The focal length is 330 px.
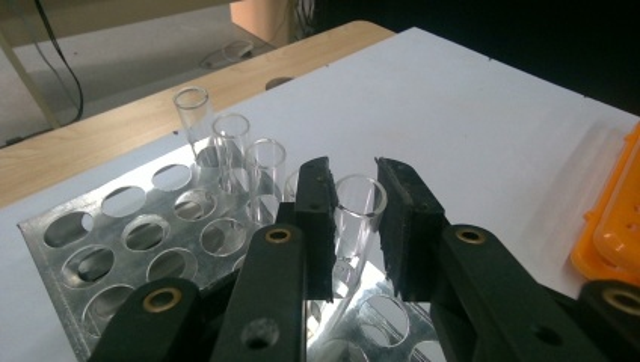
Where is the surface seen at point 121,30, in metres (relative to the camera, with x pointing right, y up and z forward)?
(-1.172, 0.891, 1.932)

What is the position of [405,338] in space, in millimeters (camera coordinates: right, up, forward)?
(31, -57, 117)

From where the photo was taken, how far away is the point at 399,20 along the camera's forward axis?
1.204 metres

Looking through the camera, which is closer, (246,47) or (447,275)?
(447,275)

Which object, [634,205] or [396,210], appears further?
[634,205]

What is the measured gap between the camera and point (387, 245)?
0.093m

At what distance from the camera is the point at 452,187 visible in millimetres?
273

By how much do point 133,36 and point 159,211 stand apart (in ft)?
7.160

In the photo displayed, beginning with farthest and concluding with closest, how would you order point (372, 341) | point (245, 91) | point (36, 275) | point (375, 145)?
point (245, 91), point (375, 145), point (36, 275), point (372, 341)

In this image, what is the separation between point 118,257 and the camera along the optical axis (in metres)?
0.130

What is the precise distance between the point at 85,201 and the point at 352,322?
13.0 cm

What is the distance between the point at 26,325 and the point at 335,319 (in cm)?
17.7

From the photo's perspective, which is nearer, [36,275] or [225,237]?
[225,237]

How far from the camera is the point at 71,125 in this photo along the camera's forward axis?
32.4 centimetres

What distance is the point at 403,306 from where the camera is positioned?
12.5 cm

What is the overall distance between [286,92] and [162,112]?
13.4cm

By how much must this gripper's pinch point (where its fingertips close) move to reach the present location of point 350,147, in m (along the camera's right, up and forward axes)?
(0.019, 0.037, 0.187)

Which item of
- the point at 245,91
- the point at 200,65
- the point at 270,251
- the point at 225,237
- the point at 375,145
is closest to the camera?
the point at 270,251

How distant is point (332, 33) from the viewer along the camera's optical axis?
512mm

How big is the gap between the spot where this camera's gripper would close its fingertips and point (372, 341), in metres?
0.051

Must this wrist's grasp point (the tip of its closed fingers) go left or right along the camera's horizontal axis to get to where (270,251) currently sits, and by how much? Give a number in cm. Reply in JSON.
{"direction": "left", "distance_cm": 2.0}

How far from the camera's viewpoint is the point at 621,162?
25.2 centimetres

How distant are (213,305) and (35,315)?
184mm

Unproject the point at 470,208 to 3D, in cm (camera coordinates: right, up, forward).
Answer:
(12.0, -2.3, 25.7)

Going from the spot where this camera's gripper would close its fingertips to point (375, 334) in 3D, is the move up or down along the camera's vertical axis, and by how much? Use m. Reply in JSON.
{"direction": "down", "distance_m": 0.049}

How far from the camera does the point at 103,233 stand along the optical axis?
0.450ft

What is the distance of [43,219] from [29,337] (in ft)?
0.268
